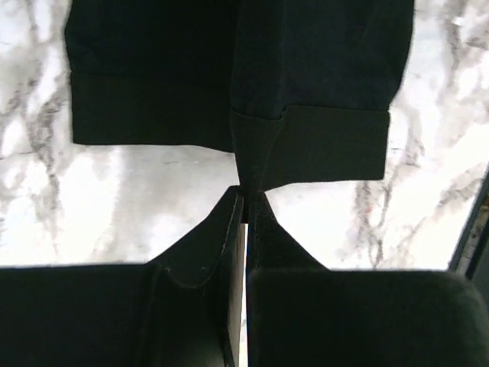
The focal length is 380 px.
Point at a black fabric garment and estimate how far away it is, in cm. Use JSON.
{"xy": [248, 35], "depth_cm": 16.1}
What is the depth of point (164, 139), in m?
0.227
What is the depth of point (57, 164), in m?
0.217
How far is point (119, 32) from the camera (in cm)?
20.4
